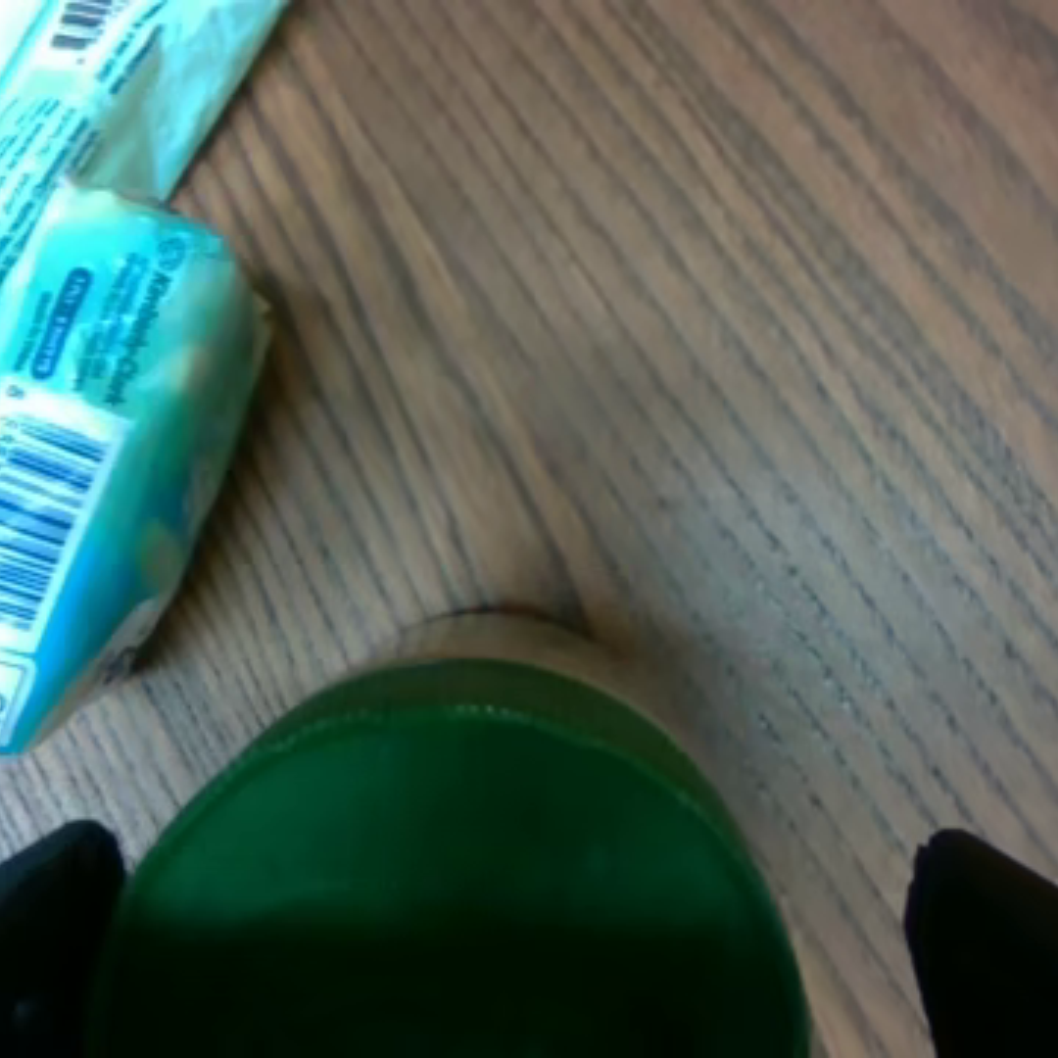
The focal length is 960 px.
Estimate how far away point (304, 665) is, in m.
0.168
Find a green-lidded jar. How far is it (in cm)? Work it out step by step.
Position in the image: (454, 880)
Endpoints: (163, 835), (739, 838)
Size in pixels = sqrt((739 - 163)^2 + (838 - 835)^2) = 576 px
Physical size: about 4.7 cm
Distance = focal length * physical size / size in pixels = 960 * 4.7 / 576 = 7.8 cm
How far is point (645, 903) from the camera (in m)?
0.076
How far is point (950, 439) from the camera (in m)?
0.166
